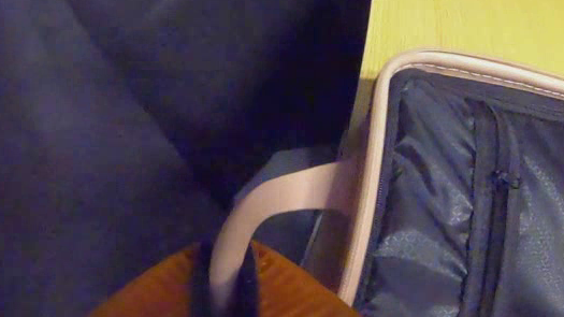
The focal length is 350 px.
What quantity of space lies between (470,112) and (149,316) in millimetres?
206

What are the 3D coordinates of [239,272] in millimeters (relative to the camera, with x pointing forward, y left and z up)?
(131, 15, -52)

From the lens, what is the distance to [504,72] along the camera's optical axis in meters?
0.184

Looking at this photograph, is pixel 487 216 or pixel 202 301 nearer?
pixel 202 301

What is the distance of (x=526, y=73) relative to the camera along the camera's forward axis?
0.183 meters

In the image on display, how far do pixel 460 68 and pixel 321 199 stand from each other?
4.79 inches

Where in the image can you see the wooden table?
[539, 16]

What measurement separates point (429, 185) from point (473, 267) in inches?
2.36

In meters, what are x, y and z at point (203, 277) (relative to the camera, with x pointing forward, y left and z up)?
(0.118, 0.026, -0.050)

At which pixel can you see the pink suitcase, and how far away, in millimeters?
[485,76], 188 millimeters

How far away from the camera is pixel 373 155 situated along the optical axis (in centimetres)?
16.1

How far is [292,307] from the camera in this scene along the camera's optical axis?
0.102m

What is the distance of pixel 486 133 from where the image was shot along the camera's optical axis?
0.191m

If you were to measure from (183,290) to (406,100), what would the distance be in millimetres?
154

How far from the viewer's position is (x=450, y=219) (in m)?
0.168

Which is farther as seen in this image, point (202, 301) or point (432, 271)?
point (432, 271)

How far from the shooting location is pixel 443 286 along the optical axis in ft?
0.496

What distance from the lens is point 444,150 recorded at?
18.2cm
